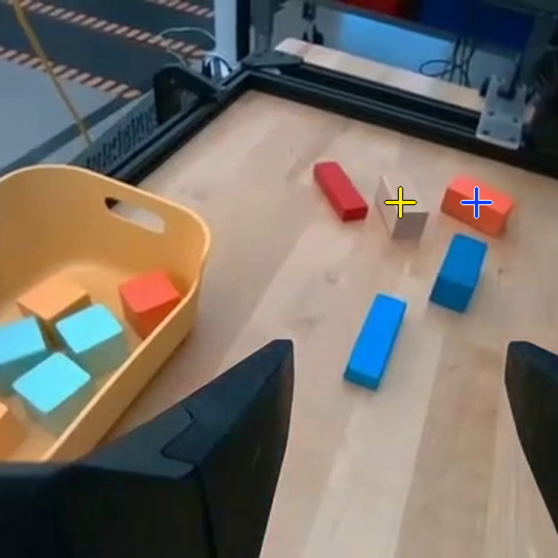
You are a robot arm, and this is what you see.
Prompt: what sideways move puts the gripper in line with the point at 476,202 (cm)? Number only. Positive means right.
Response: +10.3

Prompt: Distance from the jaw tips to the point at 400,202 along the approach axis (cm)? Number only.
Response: 35.1

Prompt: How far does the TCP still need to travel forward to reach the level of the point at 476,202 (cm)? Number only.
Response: 37.3

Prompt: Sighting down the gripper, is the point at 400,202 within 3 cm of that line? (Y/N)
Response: N

